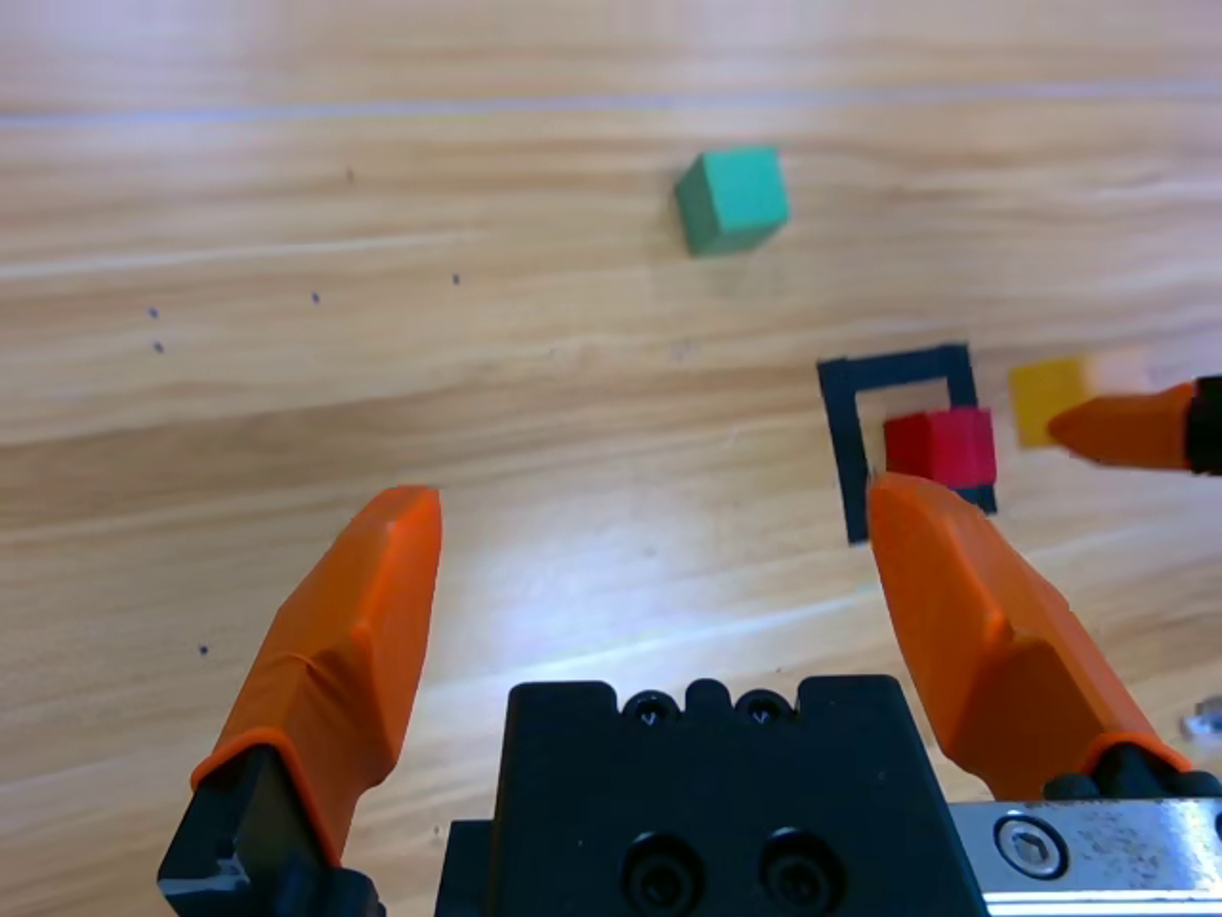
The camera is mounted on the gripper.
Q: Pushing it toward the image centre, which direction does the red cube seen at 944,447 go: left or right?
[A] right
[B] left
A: B
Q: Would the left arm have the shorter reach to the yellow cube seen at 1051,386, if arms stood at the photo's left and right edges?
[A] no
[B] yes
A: A
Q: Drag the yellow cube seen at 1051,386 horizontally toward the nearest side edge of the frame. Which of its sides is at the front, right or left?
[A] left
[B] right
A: B
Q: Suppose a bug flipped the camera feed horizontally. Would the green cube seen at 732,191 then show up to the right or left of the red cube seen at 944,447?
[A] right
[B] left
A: A
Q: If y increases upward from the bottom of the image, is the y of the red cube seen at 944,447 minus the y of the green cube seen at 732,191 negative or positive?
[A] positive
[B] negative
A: B
